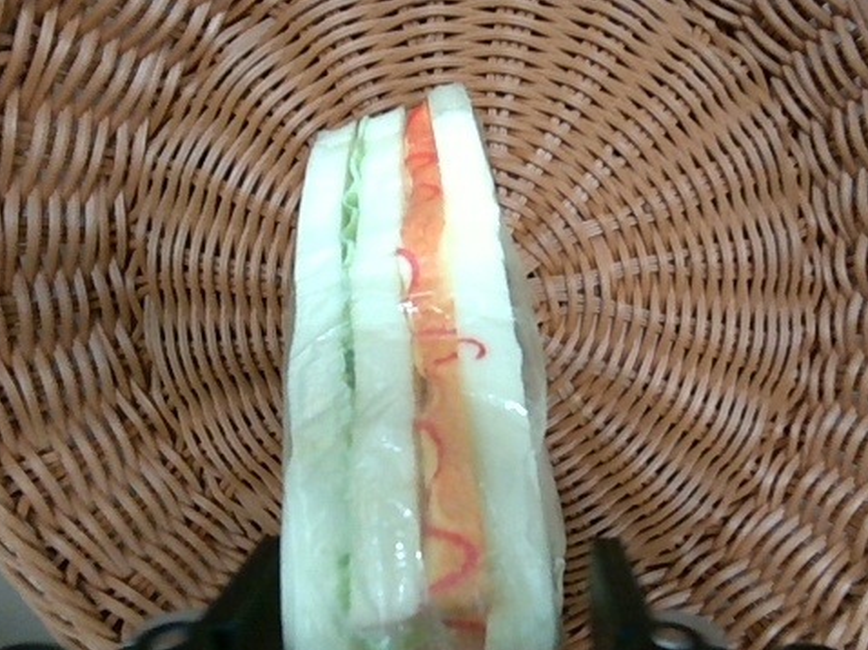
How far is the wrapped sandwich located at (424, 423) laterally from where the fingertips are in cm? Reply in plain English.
Around 0.2 cm left.
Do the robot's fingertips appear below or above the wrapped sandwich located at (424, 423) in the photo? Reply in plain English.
The robot's fingertips appear below the wrapped sandwich located at (424, 423) in the photo.
